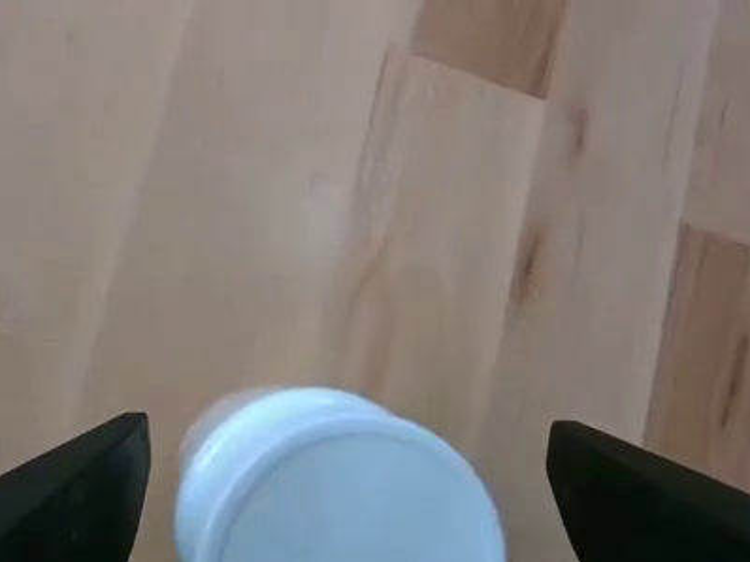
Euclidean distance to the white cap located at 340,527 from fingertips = 2 inches
